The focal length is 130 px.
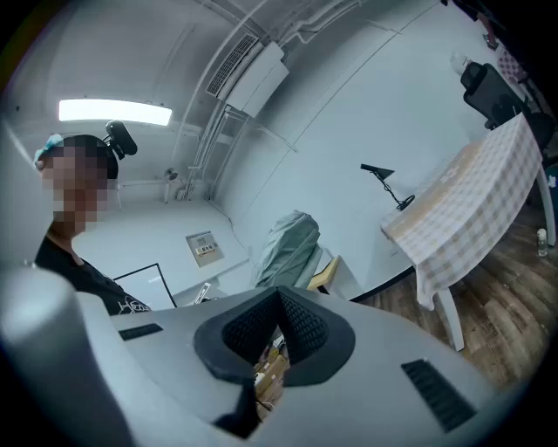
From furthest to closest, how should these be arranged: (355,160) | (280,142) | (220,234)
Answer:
(220,234)
(280,142)
(355,160)

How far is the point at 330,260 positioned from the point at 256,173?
1.664m

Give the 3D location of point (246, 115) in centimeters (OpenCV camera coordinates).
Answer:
(-53.7, -175.5, 180.1)

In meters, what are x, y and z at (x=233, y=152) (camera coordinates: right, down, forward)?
(-0.842, -1.287, 2.201)

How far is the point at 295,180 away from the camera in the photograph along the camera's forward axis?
66.79 inches

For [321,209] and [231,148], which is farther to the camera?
[231,148]

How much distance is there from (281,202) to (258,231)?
26.28 inches

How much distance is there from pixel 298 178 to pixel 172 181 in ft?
6.519

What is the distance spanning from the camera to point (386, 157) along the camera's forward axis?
106.7 centimetres

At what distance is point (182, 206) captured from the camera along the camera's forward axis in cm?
215.3

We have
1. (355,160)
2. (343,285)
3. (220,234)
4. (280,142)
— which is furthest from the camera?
(220,234)

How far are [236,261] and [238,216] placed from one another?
2.711ft

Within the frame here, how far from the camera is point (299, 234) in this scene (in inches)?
7.44

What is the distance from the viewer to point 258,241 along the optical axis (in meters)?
2.219

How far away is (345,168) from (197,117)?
85.65 inches

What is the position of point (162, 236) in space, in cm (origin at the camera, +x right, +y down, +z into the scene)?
(-177.4, 21.4, 162.8)

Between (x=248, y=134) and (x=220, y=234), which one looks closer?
(x=248, y=134)

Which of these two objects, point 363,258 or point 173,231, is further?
point 173,231

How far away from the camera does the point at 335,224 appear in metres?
1.505

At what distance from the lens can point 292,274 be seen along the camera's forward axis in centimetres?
17.3

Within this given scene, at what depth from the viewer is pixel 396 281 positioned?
1159 mm

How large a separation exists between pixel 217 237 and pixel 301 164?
181.8 centimetres

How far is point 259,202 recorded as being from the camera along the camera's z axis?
2.085 meters
